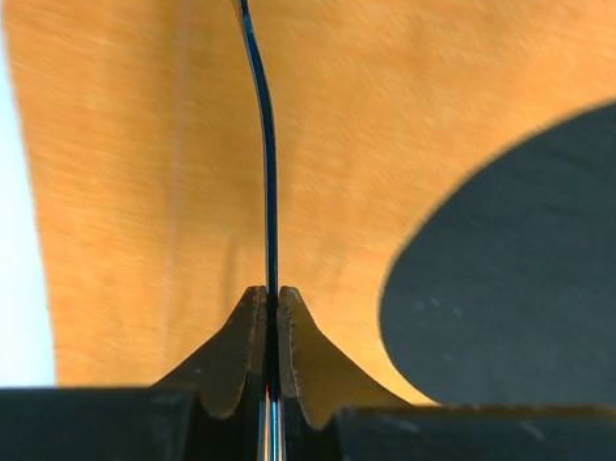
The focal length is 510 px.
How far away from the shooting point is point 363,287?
17.0 centimetres

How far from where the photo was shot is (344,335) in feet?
0.61

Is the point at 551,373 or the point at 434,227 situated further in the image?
the point at 551,373

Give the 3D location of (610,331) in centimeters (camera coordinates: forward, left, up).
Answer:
(17.4, -9.9, -3.3)

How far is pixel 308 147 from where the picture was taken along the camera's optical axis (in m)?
0.14

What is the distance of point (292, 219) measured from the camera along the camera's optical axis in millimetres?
156

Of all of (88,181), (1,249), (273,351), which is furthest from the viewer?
(1,249)

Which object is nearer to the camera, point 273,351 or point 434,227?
point 273,351

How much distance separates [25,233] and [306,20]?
0.390 ft

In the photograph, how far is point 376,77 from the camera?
0.13m

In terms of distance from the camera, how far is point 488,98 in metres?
0.13

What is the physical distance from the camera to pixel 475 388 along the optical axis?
197mm

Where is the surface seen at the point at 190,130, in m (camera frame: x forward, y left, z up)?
(0.140, 0.033, 0.028)

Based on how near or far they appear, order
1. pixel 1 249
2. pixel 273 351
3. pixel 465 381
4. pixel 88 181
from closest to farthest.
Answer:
pixel 273 351 → pixel 88 181 → pixel 1 249 → pixel 465 381

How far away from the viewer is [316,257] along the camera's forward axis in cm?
16.4

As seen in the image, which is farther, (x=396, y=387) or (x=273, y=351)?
(x=396, y=387)

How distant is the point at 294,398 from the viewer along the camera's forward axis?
2.86 inches

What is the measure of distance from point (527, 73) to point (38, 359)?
0.689ft

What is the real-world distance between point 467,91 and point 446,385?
0.12 meters

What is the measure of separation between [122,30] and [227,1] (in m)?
0.03

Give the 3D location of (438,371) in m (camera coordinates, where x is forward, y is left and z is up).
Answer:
(0.192, -0.048, -0.052)

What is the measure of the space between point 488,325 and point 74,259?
0.473 feet
